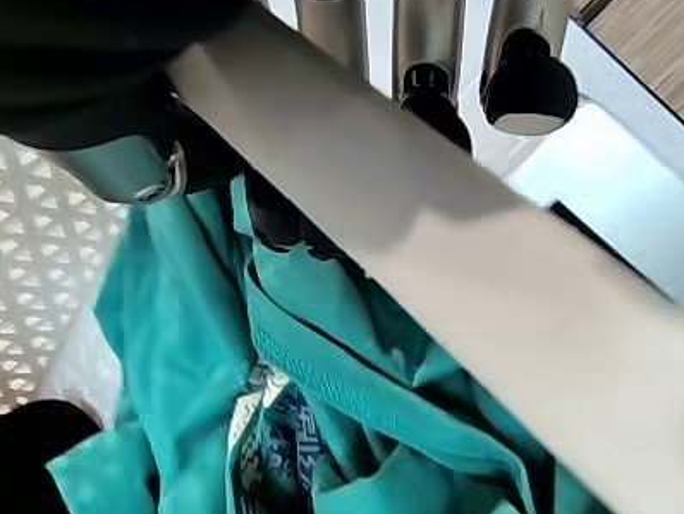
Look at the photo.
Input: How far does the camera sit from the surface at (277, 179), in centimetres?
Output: 8.7 cm
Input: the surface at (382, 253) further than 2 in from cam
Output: yes
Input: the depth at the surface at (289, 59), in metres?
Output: 0.086 m
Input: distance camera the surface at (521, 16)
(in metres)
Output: 0.119 m
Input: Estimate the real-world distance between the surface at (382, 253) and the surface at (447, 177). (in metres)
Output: 0.014 m
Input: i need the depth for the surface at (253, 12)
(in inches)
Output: 3.4 in
